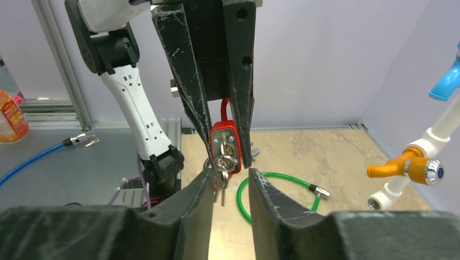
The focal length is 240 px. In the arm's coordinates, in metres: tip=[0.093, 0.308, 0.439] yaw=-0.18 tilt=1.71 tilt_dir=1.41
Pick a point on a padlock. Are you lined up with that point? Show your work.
Padlock: pixel (224, 131)
Going straight down, the gripper lands: below the picture
Error right in the picture ≈ -0.006 m
Error up in the picture ≈ 0.021 m
Picture right, in the arm's axes = (cos(yaw), sin(yaw)) = (cos(-0.18), sin(-0.18)) = (0.984, -0.179)
Picture up, in the arm's axes = (-sin(yaw), cos(yaw)) = (0.179, 0.984)
Move = error right × picture right + error up × picture up = -0.006 × (0.984, -0.179) + 0.021 × (0.179, 0.984) = (-0.002, 0.022) m
Goal = tip + move = (0.093, 0.308) + (-0.002, 0.022) = (0.091, 0.330) m
Length of the move = √((-0.002)² + 0.022²) = 0.022 m
Lined up (within 0.02 m)? 0.022 ≥ 0.02, so no
